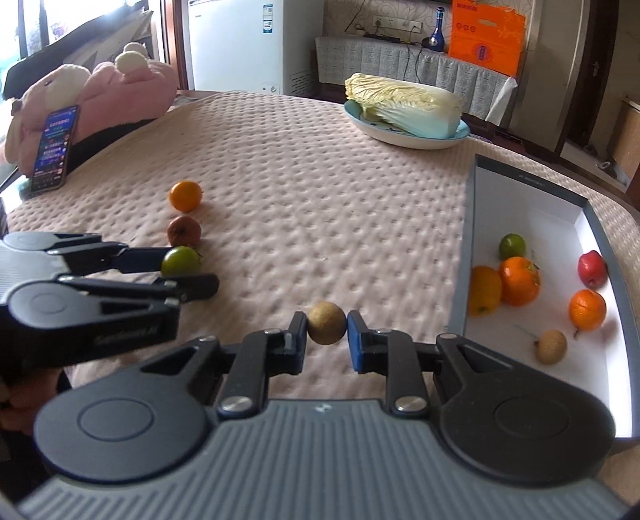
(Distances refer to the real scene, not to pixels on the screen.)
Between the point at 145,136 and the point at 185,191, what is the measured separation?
0.277m

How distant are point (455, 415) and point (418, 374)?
0.019 m

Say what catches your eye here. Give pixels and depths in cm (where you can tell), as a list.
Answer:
- pink plush toy (100,88): 36.2 cm
- phone (54,149)
- grey box (464,256)
- napa cabbage (404,106): 38.8 cm
- small brown longan (326,328): 12.6 cm

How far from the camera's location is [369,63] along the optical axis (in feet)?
4.989

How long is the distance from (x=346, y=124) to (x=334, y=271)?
313 mm

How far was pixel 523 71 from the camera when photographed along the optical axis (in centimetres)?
135.1

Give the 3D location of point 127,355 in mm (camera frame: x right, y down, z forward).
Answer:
(-131, 73, 155)

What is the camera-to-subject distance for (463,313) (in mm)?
154

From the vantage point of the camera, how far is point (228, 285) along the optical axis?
21.4 centimetres

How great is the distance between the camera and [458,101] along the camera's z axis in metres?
0.374

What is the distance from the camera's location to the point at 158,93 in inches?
16.92

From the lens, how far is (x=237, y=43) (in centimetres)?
152.7

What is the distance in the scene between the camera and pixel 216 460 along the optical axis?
1.52 inches

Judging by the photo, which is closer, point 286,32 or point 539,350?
point 539,350

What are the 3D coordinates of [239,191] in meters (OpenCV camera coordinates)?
(-0.090, -0.057, 0.303)

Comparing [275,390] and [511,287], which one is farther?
[511,287]

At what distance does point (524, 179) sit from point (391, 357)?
0.331 metres

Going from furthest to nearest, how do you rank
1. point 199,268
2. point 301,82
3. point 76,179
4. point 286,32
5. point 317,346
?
point 301,82 → point 286,32 → point 76,179 → point 199,268 → point 317,346
